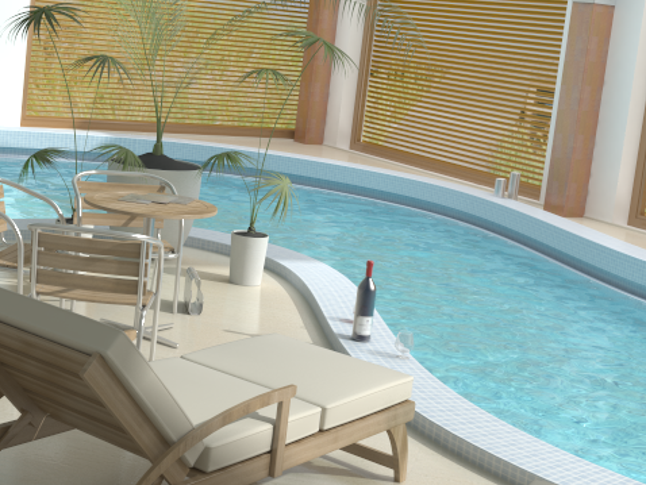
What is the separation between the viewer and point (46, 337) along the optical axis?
341cm

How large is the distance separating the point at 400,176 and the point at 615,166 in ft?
8.12

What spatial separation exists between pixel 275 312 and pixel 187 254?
152 cm

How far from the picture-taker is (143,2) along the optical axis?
7.64m

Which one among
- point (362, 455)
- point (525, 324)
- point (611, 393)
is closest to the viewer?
point (362, 455)

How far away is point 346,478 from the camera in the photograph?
4778mm

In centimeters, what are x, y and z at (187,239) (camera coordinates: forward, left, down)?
(879, 100, -2)

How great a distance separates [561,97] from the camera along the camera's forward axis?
12.5 m

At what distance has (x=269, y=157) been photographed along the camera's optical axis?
14387mm

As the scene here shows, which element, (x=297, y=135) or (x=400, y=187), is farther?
(x=297, y=135)

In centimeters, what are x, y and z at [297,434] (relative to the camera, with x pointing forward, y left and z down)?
(414, 9, 65)

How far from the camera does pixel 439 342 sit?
801cm

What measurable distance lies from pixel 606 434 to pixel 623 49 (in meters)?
6.54

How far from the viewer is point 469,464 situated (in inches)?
201

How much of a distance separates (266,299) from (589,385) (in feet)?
6.65

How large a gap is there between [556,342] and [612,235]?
3.58m

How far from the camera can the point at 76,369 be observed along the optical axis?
11.2 ft

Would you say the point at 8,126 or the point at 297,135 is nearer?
the point at 8,126

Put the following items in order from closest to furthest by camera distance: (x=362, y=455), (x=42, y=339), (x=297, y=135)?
(x=42, y=339) < (x=362, y=455) < (x=297, y=135)

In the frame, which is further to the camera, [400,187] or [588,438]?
[400,187]

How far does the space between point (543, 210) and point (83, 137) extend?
543cm

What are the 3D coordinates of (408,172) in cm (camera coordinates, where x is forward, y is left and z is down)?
(1478, -105, -87)

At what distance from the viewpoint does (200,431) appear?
364cm
